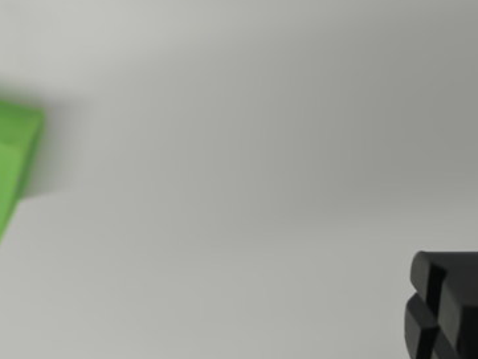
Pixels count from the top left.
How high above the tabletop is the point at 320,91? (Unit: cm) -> about 0.0 cm
